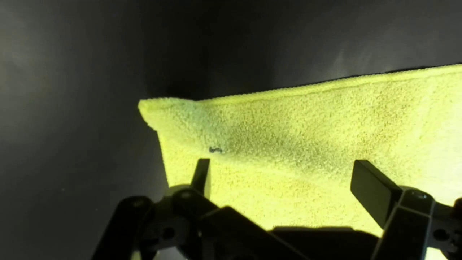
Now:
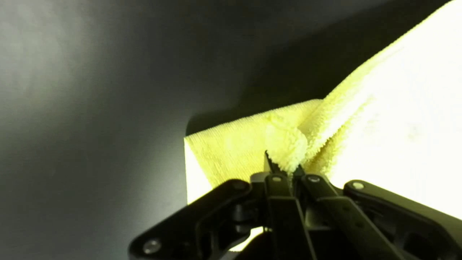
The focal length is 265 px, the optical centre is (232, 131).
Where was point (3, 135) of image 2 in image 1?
out of view
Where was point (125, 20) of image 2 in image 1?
[106, 191]
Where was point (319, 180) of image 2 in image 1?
on the gripper
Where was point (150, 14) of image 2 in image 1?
[130, 182]
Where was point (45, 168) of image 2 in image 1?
out of view
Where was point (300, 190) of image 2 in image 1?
on the gripper
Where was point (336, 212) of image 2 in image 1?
on the gripper
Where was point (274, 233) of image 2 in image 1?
on the gripper
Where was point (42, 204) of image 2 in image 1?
out of view
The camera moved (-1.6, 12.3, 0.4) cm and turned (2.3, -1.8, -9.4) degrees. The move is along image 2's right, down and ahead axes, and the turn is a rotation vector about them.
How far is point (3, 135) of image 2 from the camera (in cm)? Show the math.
Match in image 1: out of view, so can't triangulate
Depth ≈ 23.4 cm
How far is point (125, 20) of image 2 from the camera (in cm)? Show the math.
Match in image 1: (106, 191)
Lens distortion: small
Without the rotation = (106, 191) rotated by (-2.3, 1.8, 9.4) degrees = (106, 181)
Disparity in y = 181 − 20 = 161 px
Pixels from centre = 181 − 131 = 50 px
Depth = (focal length × move down − pixels from centre × move ahead) ÷ disparity = (265 × 12.3 − 50 × 0.4) ÷ 161 = (3259.5 − 20) ÷ 161 = 3239.5 ÷ 161 = 20.1 cm
